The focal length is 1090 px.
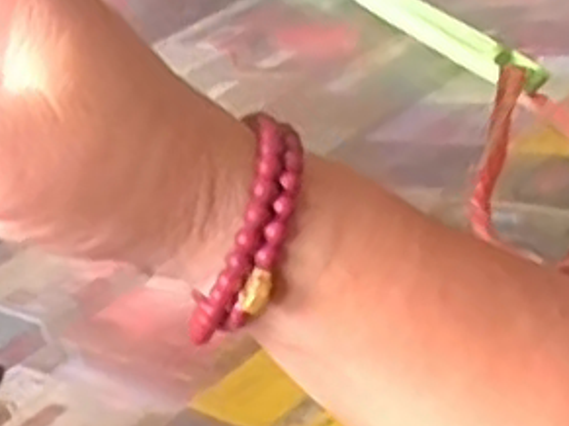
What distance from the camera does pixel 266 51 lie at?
926mm

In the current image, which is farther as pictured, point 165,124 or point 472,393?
point 472,393

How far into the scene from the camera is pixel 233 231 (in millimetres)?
261

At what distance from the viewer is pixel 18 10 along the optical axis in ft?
0.79

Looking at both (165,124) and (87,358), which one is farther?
(87,358)

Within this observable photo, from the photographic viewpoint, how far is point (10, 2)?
24.0 centimetres

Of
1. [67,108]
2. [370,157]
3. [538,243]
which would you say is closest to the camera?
[67,108]

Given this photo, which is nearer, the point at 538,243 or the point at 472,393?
the point at 472,393

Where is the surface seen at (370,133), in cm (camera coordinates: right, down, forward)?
(5.2, -4.8, 67.0)

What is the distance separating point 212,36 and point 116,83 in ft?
2.43

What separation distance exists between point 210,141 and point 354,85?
49.0cm

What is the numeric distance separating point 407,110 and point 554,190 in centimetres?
15.5

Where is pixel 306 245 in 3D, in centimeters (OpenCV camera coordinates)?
(0.5, 0.8, 26.6)

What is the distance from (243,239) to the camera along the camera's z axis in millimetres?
260

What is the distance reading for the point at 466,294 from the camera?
0.28m

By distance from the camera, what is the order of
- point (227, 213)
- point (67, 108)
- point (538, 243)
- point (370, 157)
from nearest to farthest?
point (67, 108) → point (227, 213) → point (538, 243) → point (370, 157)

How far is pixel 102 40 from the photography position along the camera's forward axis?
24.7 cm

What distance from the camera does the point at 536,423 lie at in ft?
0.91

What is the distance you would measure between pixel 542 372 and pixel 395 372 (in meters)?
0.04

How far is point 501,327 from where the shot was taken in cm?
27.9

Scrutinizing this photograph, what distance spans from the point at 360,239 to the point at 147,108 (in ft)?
0.21

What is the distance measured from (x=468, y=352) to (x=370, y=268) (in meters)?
0.03

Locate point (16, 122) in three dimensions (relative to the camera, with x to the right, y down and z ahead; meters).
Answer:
(-0.058, -0.020, 0.231)
